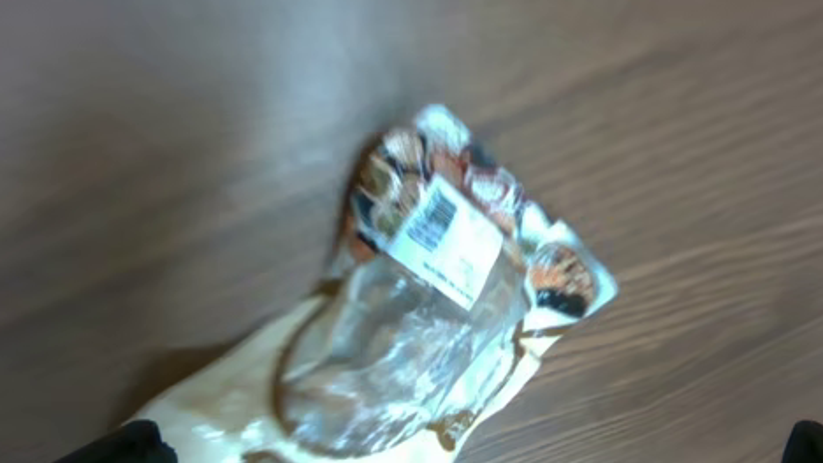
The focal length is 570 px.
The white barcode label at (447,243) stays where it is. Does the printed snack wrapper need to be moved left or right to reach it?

Right.

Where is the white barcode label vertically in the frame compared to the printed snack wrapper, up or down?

Up.

